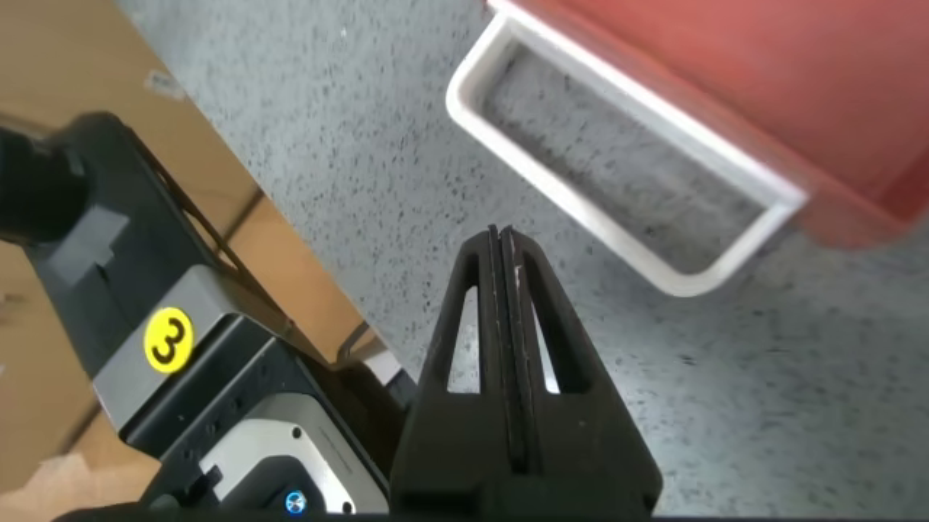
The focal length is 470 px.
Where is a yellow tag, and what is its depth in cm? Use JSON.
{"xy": [169, 331], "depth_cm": 35.3}
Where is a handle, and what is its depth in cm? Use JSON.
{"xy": [514, 28], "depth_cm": 21.4}
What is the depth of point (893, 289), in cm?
17.8
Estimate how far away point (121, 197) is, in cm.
39.3
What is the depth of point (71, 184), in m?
0.385
